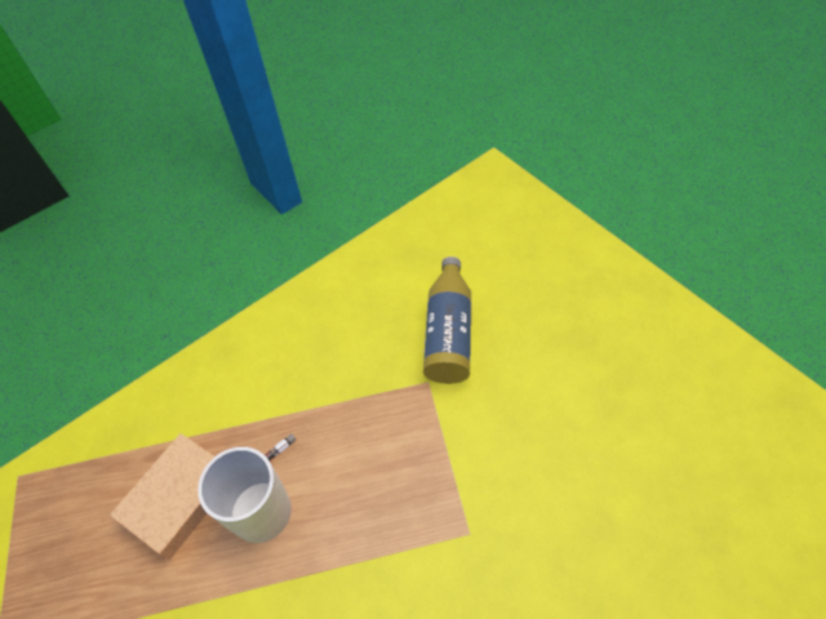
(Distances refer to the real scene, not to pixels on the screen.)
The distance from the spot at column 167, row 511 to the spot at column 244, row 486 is 94 mm.
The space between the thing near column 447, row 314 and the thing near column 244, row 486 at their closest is 233 mm.
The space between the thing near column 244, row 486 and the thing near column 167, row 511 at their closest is 18 mm.
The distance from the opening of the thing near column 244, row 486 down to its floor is 111 mm.
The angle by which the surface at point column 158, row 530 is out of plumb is 90°.
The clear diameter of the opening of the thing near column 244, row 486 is 77 mm.
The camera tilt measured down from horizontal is 57°.
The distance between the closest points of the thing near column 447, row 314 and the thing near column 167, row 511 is 278 mm.
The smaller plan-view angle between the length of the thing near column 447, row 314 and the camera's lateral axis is 86°.
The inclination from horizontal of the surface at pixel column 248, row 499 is 1°.
